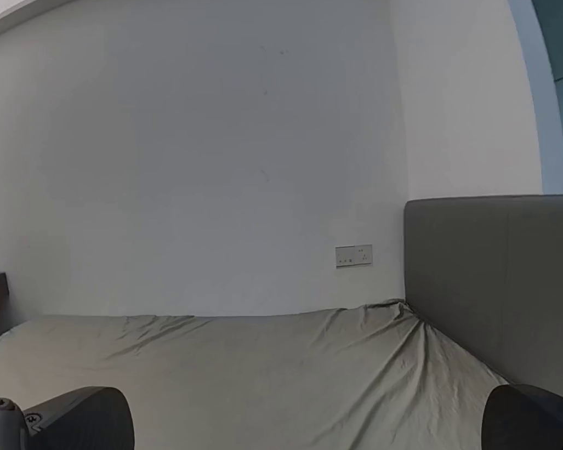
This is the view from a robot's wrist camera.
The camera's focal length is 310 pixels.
**Question:** Looking at this photo, is the point at (x=202, y=379) farther from the camera than the point at (x=358, y=8)?
**Answer:** No.

**Question:** Has the point at (x=360, y=39) got more than 0.6 m of space between it and the camera?
**Answer:** Yes.

**Question:** Is the point at (x=276, y=285) located more distant from the camera compared to the point at (x=472, y=86)?
**Answer:** Yes.

**Question:** I want to know how far the point at (x=119, y=309) is from the camera. Answer in m.
**Answer:** 1.40

**Question:** From this vantage point, how far off is the point at (x=443, y=97) (m)?
**Answer:** 1.01

**Question:** Could you tell me how far apart the point at (x=202, y=379) and the point at (x=443, y=97) really are (m)?
**Answer:** 1.29

**Question:** Tell me the distance between the point at (x=472, y=86) and the point at (x=276, y=285). Answer in m.
**Answer:** 1.14

